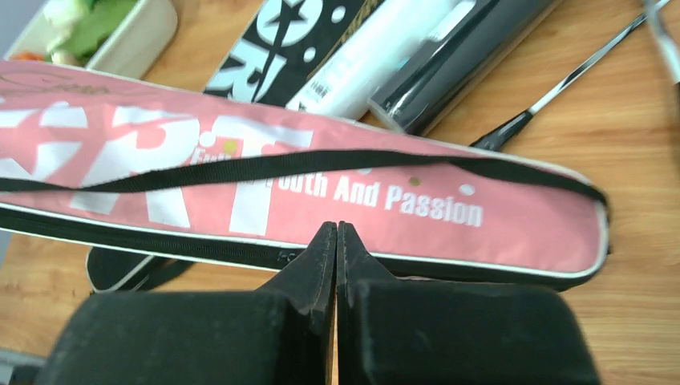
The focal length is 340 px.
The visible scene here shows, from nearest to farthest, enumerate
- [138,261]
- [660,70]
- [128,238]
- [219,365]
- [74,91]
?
[219,365] < [128,238] < [660,70] < [74,91] < [138,261]

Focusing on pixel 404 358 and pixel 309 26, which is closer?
pixel 404 358

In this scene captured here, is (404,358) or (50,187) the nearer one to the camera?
(404,358)

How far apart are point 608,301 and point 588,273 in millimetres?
34

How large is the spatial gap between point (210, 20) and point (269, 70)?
200 millimetres

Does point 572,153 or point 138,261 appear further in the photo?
point 138,261

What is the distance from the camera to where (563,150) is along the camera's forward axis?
293mm

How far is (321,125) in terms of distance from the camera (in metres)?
0.285

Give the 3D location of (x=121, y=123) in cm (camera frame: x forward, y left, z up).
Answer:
(28.4, 17.9, 5.6)

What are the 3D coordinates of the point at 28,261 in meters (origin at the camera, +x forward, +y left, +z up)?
(0.557, 0.504, -0.115)

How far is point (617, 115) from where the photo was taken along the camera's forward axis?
0.932 feet

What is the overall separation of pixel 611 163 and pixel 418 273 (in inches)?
7.44

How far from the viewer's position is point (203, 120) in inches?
11.18

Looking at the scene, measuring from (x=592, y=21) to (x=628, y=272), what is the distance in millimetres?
225

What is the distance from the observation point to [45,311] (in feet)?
1.651

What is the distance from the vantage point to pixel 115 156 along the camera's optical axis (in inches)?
10.74

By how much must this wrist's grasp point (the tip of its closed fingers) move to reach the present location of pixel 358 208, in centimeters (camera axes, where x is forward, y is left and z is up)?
(10.4, -2.2, 0.5)

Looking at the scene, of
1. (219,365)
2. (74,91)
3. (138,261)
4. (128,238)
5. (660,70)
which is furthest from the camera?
(138,261)

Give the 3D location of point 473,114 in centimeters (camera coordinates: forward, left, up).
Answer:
(33.5, -13.4, 7.5)

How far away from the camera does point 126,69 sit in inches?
21.44

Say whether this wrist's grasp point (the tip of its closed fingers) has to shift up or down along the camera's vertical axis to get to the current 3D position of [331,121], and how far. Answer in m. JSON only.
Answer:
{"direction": "up", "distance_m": 0.076}

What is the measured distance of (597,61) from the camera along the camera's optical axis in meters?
0.301

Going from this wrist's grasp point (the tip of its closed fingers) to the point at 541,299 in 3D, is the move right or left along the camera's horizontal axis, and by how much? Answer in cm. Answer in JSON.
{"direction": "right", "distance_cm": 2.6}

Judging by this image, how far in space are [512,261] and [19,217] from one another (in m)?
0.349

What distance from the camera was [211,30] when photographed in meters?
0.548

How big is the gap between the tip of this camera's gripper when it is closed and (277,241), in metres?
0.109

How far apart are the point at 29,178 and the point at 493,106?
39.0 centimetres
